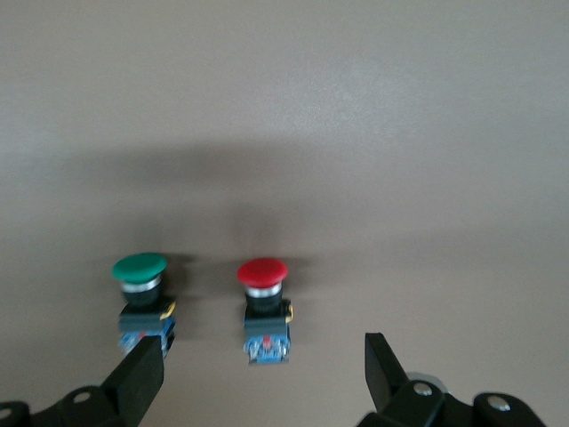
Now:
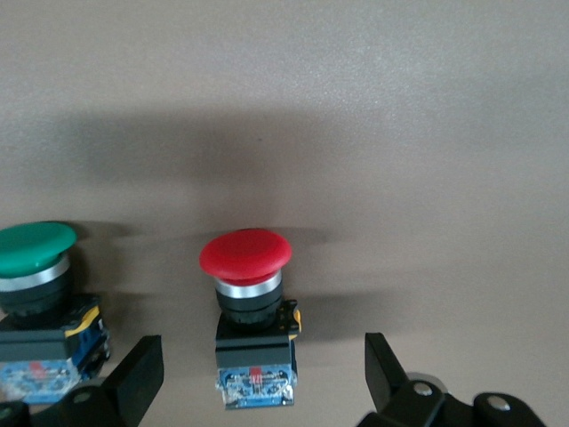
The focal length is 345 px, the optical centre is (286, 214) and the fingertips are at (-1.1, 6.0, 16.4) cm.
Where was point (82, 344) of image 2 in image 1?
[165, 325]
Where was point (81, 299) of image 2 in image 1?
[165, 298]
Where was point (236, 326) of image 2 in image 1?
[256, 312]
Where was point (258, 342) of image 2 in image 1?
[268, 322]
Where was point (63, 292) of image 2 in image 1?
[158, 294]
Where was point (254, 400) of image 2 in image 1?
[265, 359]
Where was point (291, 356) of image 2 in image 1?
[287, 332]
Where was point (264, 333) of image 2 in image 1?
[272, 316]
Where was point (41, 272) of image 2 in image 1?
[148, 283]
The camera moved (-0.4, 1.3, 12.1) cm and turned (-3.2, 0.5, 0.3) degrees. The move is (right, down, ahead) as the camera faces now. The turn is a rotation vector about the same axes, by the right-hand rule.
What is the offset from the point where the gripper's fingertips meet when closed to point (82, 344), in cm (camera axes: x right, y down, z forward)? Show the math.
In image 1: (165, 325)
Lens distortion: small
With the camera's turn undone = (165, 325) rotated by (3.2, -0.5, -0.3) degrees = (164, 305)
Disparity in x = 164 - 82 = 82 px
Pixels from centre = 164 - 286 = -122 px
Depth = (focal length * move right - pixels from centre * move ahead) / disparity = (345 * (-0.4) - (-122) * 12.1) / 82 = (-138 - (-1476.2)) / 82 = 1338.2 / 82 = 16.3 cm
Right of the camera ≈ -9.8 cm
Down from the camera ≈ 6.2 cm
From the fingertips = (right, down, depth) - fingertips = (-9.8, 6.2, 16.3) - (-1.1, 6.0, 16.4) = (-8.7, 0.2, -0.1) cm
If I closed now, would that point be between the fingertips? no
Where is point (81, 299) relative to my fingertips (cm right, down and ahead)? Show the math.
In image 1: (165, 298)
Lens distortion: small
With the camera's turn undone = (165, 298) rotated by (3.2, -0.5, -0.3) degrees = (163, 279)
Disparity in x = 163 - 81 = 82 px
Pixels from centre = 163 - 286 = -123 px
Depth = (focal length * move right - pixels from centre * move ahead) / disparity = (345 * (-0.4) - (-123) * 12.1) / 82 = (-138 - (-1488.3)) / 82 = 1350.3 / 82 = 16.5 cm
Right of the camera = (x - centre x) * depth / focal length = (81 - 286) * 16.5 / 345 = -9.8 cm
Down from the camera = (y - centre y) * depth / focal length = (299 - 214) * 16.5 / 345 = 4.1 cm
From the fingertips = (right, down, depth) - fingertips = (-9.8, 4.1, 16.5) - (-1.1, 6.0, 16.4) = (-8.7, -1.9, 0.1) cm
If I closed now, would that point be between the fingertips? no
